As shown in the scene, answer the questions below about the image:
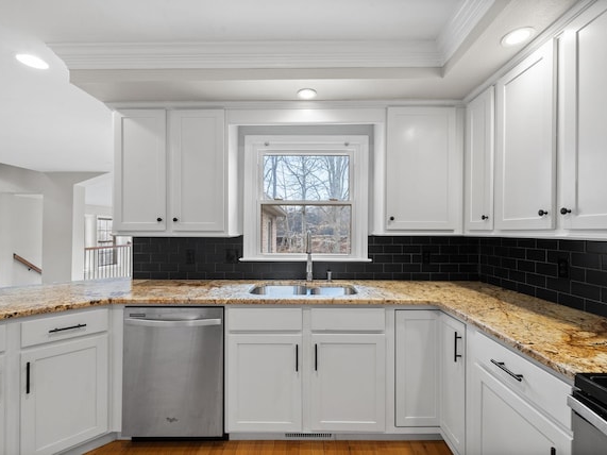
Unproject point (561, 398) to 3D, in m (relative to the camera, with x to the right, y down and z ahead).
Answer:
(0.82, 0.54, 1.01)

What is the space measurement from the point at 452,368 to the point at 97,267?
8.26m

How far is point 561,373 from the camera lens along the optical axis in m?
1.00

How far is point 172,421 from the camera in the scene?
198 cm

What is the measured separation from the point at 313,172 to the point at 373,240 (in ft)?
2.55

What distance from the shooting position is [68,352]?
6.05 feet

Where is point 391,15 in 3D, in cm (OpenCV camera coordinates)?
(48, -116, 176)

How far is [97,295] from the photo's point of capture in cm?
206

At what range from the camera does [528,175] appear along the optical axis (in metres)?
1.60

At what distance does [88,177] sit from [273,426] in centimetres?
625

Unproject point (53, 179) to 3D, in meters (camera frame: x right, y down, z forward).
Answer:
(-4.82, -0.93, 6.32)

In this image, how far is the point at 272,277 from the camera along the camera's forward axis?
105 inches

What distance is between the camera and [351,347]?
6.46ft

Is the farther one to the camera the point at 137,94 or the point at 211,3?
the point at 137,94

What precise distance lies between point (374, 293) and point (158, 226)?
5.29ft

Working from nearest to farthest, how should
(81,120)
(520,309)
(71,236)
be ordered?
(520,309) < (81,120) < (71,236)

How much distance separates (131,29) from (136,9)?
0.67 ft

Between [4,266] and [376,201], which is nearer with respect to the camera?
[376,201]

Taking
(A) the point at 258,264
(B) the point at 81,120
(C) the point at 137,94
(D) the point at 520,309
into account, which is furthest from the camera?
(B) the point at 81,120

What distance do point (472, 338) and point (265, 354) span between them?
1.16 meters

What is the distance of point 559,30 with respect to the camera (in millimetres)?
1402

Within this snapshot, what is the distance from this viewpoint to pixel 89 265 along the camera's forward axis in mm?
7754

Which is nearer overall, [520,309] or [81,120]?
[520,309]
